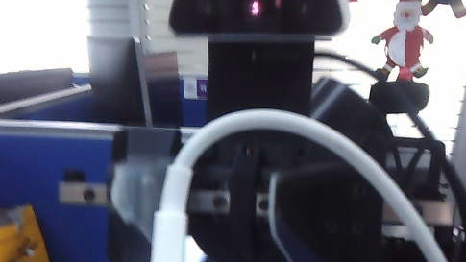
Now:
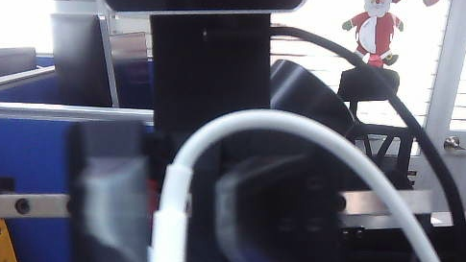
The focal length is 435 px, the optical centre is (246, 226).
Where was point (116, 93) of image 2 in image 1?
[149, 109]
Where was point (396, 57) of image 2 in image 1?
[426, 69]
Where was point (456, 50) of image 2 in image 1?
out of view
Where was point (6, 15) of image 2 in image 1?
[44, 36]
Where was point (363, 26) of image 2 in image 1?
[392, 40]
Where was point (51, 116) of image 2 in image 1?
[87, 134]
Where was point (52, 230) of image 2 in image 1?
[85, 243]
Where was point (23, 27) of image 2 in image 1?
[60, 47]
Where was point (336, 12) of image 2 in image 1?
[365, 27]
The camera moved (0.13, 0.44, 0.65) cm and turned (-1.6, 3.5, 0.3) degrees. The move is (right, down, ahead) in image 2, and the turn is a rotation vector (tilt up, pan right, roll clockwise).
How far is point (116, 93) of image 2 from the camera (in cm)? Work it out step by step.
In image 1: (149, 109)
Lens distortion: small
Without the rotation = (149, 109) rotated by (1.6, -3.5, -0.3) degrees = (119, 94)
Disparity in x = 119 - 116 = 3 px, too small to triangulate
Depth ≈ 82.8 cm
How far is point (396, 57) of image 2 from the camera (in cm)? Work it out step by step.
In image 1: (426, 69)
Lens distortion: small
Without the rotation = (426, 69) rotated by (1.6, -3.5, -0.3) degrees = (396, 58)
Disparity in y = 58 - 57 = 1 px, too small to triangulate
Depth ≈ 184.1 cm
